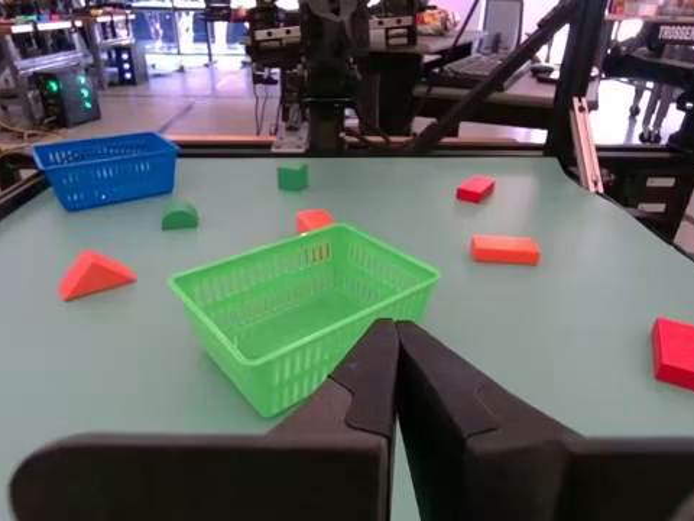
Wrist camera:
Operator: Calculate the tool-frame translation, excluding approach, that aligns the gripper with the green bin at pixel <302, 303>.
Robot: 0.048 m to the left, then 0.103 m down.
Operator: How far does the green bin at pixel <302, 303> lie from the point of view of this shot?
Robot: 0.380 m.
